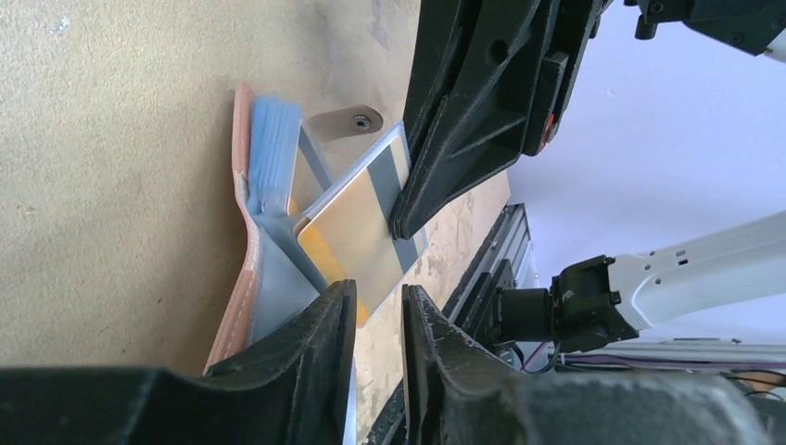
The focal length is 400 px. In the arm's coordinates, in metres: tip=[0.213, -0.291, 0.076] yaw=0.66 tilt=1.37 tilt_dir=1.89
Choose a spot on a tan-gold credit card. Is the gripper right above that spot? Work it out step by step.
Tan-gold credit card: at (357, 227)
Going straight down, the gripper lands at: (250, 303)
Gap right in the picture ≈ -0.007 m, after correcting for the viewing angle (in raw pixels, the point is right of the landing spot)
Gap up in the picture ≈ 0.023 m
Picture right, in the arm's axes = (cos(yaw), sin(yaw)) = (cos(0.66), sin(0.66)) = (0.790, 0.613)
Picture up, in the arm's axes = (-sin(yaw), cos(yaw)) = (-0.613, 0.790)
Move = gap right * picture right + gap up * picture up = -0.007 * (0.790, 0.613) + 0.023 * (-0.613, 0.790) = (-0.020, 0.014) m
Target = tip + move = (0.213, -0.291) + (-0.020, 0.014) = (0.193, -0.277) m
Length of the move = sqrt((-0.020)^2 + 0.014^2) = 0.024 m
Lined up (within 0.02 m)? 0.024 >= 0.02, so no
